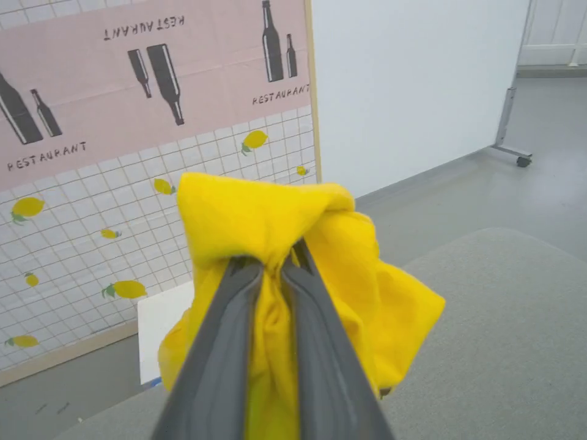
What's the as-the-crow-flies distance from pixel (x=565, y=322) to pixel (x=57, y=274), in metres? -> 1.125
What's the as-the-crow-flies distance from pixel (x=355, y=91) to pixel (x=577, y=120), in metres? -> 1.862
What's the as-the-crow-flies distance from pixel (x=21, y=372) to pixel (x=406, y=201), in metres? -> 1.682
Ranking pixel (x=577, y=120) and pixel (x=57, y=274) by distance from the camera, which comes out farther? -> pixel (x=577, y=120)
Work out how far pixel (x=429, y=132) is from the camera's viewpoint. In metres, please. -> 1.433
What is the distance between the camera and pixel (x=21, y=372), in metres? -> 0.850
